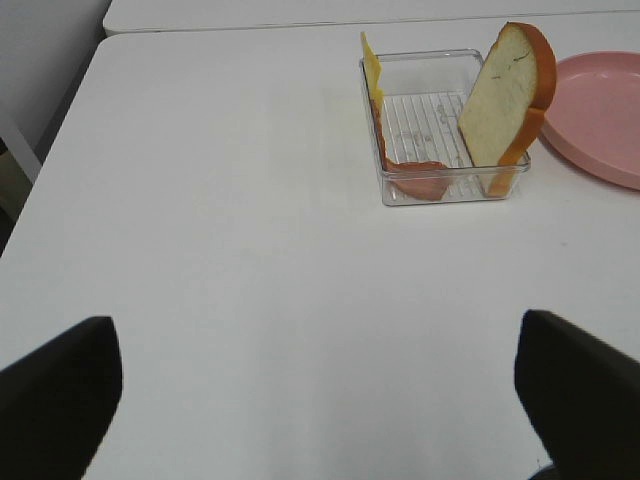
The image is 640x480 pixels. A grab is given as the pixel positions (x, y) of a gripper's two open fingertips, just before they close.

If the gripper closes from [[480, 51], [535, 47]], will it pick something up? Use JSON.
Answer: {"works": true}

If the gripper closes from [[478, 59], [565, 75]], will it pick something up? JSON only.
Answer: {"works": true}

